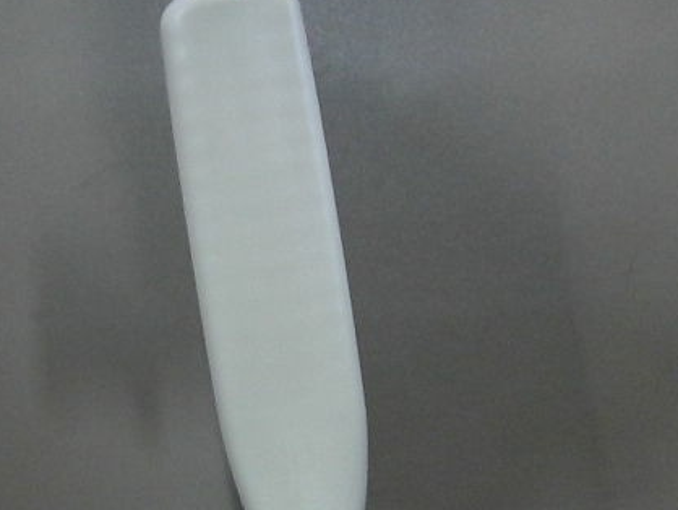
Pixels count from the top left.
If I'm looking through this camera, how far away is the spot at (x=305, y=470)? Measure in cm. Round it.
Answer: 20 cm.
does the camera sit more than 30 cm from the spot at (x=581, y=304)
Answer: Nope.
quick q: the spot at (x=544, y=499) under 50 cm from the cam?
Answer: Yep.
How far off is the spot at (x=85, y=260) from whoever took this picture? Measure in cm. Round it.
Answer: 25 cm.
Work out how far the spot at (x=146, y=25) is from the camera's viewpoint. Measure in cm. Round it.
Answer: 26 cm.
